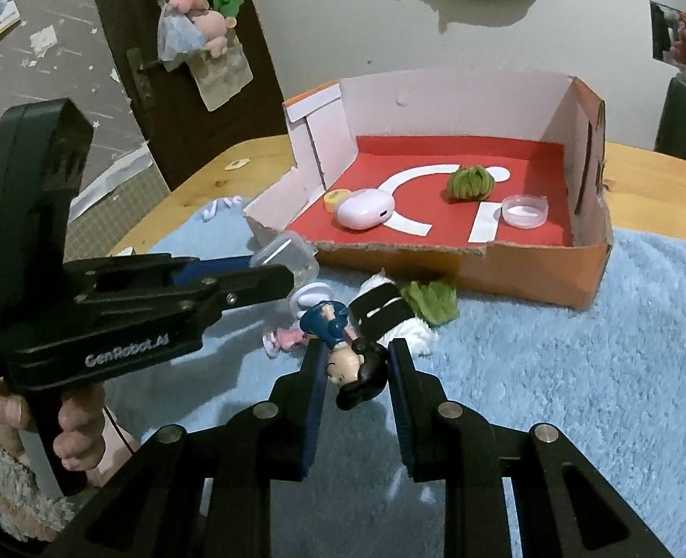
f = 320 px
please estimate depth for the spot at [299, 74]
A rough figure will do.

136 cm

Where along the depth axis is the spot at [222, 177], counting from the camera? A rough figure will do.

52 cm

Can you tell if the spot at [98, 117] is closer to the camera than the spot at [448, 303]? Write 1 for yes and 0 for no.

0

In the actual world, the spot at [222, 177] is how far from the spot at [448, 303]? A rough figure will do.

47 cm

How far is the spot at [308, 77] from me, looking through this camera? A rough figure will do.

136 cm

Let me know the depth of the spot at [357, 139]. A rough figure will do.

38 cm

